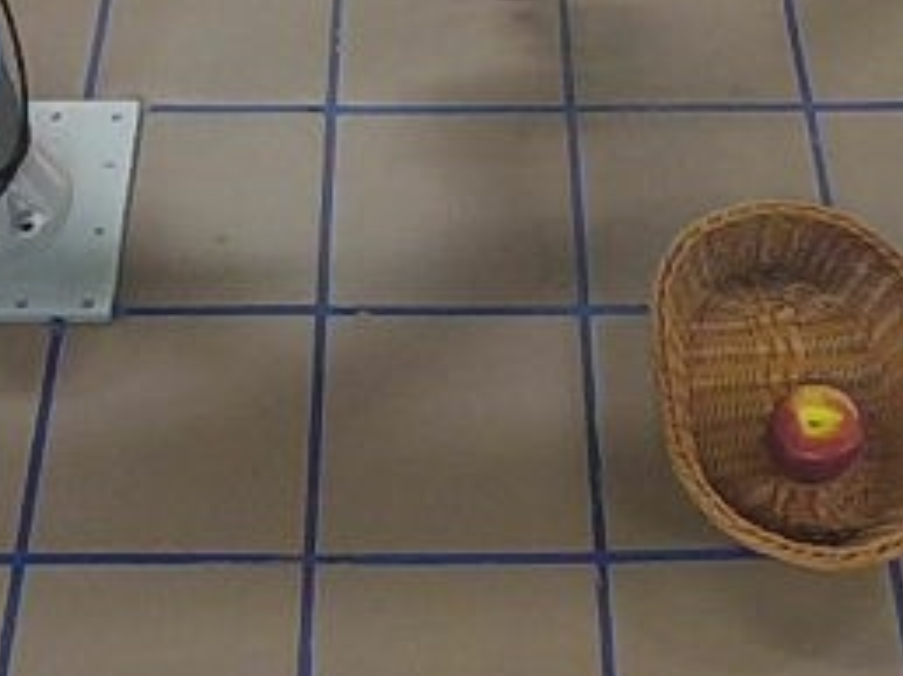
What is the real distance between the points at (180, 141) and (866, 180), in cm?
67.2
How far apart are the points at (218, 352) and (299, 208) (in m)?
0.17
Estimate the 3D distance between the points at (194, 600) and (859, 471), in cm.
55.9
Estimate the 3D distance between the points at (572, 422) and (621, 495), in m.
0.08
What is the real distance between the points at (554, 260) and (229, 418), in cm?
33.4
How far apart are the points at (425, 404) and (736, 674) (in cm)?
34.4
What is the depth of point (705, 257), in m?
1.16
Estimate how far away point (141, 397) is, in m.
1.14
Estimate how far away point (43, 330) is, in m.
1.17
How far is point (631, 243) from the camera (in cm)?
121.8
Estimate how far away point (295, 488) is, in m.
1.09
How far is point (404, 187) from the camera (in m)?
1.25
